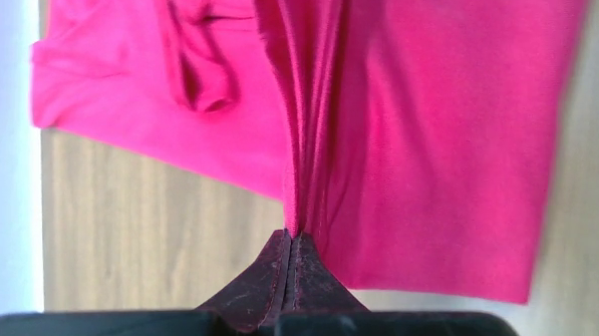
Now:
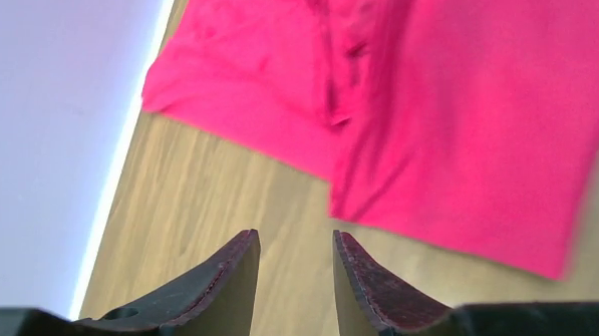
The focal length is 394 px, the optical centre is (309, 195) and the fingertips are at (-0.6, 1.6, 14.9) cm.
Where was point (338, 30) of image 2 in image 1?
out of view
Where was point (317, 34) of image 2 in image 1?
[160, 4]
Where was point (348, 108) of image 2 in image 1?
[214, 89]
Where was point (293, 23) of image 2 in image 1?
out of view
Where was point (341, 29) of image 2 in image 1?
out of view
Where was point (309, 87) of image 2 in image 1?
[164, 70]
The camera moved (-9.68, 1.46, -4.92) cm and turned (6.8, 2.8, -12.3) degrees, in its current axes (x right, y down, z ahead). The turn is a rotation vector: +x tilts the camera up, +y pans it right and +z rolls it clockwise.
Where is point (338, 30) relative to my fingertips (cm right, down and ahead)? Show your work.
In image 1: out of view, so can't triangulate
Depth ≈ 32.7 cm
Right of the camera = (x − centre x) × depth / focal length = (338 − 309) × 32.7 / 394 = 2.4 cm
Down from the camera = (y − centre y) × depth / focal length = (30 − 195) × 32.7 / 394 = -13.7 cm
From the fingertips = (right, down, depth) − fingertips = (2.4, -13.7, 32.7) − (-0.6, 1.6, 14.9) = (3.0, -15.3, 17.8) cm
Between the fingers? no
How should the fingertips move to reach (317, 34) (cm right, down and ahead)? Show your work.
In image 1: (160, 4)
Lens distortion: small
With the camera's turn undone = (160, 4) rotated by (-6.8, -2.8, 12.3) degrees = (184, 28)
Shift in x = 184 − 317 = -133 px
Pixels from centre = 184 − 309 = -125 px
Depth = (focal length × move right − pixels from centre × move ahead) / shift = (394 × (-9.68) − (-125) × (-4.92)) / (-133) = (-3813.92 − 615) / (-133) = -4428.92 / (-133) = 33.3 cm
Right of the camera = (x − centre x) × depth / focal length = (317 − 309) × 33.3 / 394 = 0.7 cm
Down from the camera = (y − centre y) × depth / focal length = (34 − 195) × 33.3 / 394 = -13.6 cm
From the fingertips = (right, down, depth) − fingertips = (0.7, -13.6, 33.3) − (-0.6, 1.6, 14.9) = (1.3, -15.2, 18.4) cm
Between the fingers? no
